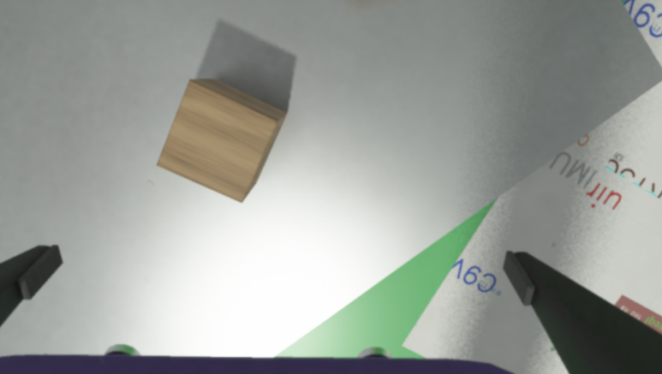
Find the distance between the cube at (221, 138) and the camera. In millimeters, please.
222 millimeters

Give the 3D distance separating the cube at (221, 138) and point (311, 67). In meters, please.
0.070 meters

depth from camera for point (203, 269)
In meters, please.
0.286 meters

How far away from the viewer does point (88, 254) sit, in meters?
0.285 meters

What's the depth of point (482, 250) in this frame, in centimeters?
28.3 centimeters

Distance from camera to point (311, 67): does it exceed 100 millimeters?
yep

